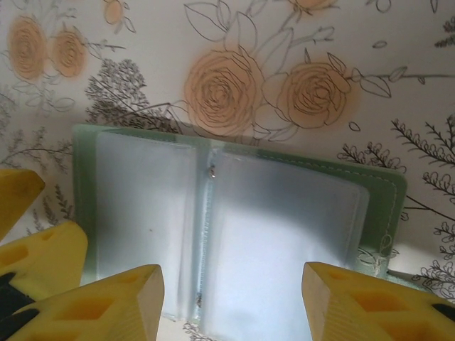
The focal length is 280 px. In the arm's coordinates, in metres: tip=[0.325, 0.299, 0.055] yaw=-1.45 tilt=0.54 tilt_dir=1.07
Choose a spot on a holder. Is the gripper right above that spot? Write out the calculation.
Holder: at (284, 234)
Spot straight below the gripper: (266, 240)
Offset right in the picture ≈ 0.008 m
Offset up in the picture ≈ 0.004 m
Picture right, in the arm's axes = (cos(yaw), sin(yaw)) = (cos(-1.45), sin(-1.45)) = (0.121, -0.993)
Picture up, in the arm's axes = (-sin(yaw), cos(yaw)) = (0.993, 0.121)
Move = offset right · picture right + offset up · picture up = 0.008 · (0.121, -0.993) + 0.004 · (0.993, 0.121) = (0.005, -0.007) m
New position = tip + move = (0.325, 0.299) + (0.005, -0.007) = (0.330, 0.292) m
Distance to move = √(0.005² + (-0.007)²) = 0.009 m
Lined up (within 0.02 m)? 0.009 < 0.02, so yes
